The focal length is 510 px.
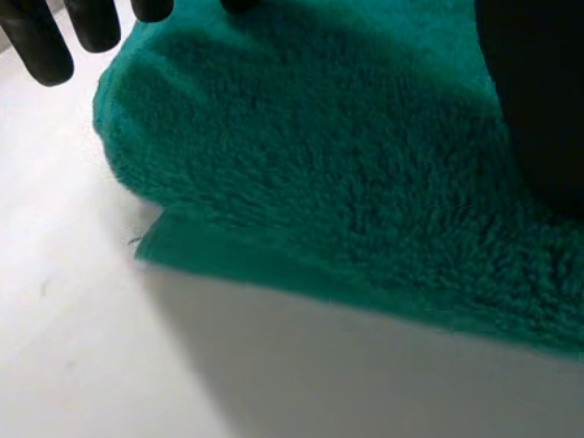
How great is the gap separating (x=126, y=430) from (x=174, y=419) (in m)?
0.016

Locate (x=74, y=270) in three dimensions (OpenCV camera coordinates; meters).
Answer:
(-0.089, 0.021, 0.204)

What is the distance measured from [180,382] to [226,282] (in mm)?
34

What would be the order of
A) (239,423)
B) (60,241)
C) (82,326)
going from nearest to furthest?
1. (239,423)
2. (82,326)
3. (60,241)

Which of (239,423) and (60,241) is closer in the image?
(239,423)

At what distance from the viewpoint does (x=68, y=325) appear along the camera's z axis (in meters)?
0.183

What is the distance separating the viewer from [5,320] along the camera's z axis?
0.199 metres

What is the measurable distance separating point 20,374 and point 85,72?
0.261 meters

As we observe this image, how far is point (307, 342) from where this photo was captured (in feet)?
0.471

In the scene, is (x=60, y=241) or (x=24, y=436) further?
(x=60, y=241)

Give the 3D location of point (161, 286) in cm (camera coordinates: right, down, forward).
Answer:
(-4.6, 2.4, 17.7)

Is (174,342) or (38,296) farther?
(38,296)

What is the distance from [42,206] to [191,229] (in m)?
0.115

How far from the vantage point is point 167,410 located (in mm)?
145

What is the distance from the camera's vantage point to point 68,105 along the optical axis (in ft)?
1.097

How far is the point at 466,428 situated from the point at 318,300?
0.050 metres

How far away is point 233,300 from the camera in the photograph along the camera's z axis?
162 millimetres

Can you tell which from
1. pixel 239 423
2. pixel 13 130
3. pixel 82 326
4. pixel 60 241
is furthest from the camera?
pixel 13 130

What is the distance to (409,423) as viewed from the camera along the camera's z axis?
12.2 cm

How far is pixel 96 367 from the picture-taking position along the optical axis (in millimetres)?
165

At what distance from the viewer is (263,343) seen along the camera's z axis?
0.484 feet

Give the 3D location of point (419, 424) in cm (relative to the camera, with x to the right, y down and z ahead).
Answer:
(2.9, 4.7, 12.1)
